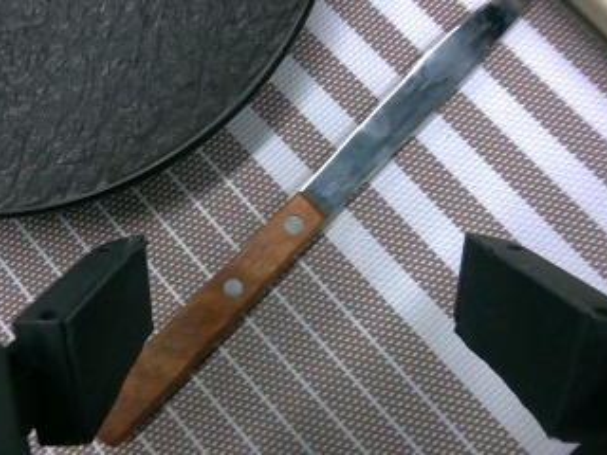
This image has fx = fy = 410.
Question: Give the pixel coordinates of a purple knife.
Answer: I can't spot any purple knife.

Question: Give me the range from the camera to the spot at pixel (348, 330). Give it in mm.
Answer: approx. 142 millimeters

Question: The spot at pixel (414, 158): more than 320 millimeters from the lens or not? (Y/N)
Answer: N

